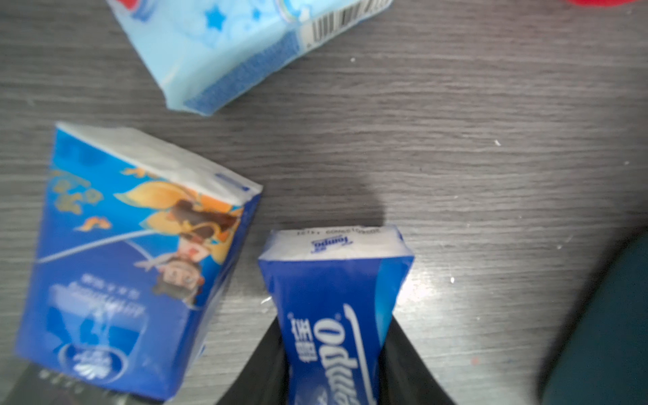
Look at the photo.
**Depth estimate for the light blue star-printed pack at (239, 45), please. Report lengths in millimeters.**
55 millimeters

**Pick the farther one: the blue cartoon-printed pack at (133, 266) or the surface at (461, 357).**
the surface at (461, 357)

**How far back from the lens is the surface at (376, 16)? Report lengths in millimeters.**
80 millimeters

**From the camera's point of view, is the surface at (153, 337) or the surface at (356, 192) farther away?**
the surface at (356, 192)

